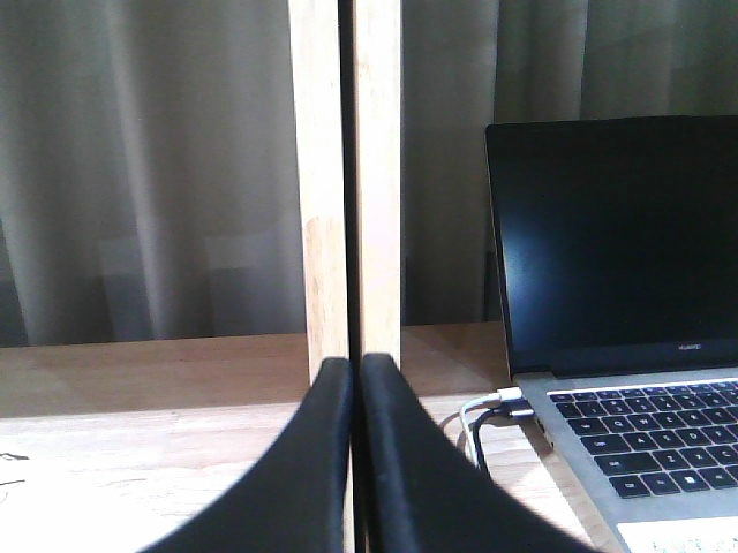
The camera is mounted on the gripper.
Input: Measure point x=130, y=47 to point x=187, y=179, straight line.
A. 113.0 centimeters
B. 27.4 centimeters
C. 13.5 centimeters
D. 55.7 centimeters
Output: C. 13.5 centimeters
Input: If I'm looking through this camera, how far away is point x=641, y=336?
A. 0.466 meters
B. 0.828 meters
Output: A. 0.466 meters
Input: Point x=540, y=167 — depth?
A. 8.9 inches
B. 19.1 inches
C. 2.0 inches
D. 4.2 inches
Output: B. 19.1 inches
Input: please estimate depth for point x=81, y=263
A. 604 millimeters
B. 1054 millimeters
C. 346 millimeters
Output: A. 604 millimeters
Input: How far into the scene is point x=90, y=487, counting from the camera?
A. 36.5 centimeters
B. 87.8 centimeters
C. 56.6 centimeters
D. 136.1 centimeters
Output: A. 36.5 centimeters
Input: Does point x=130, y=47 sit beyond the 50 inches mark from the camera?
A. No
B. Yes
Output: A. No
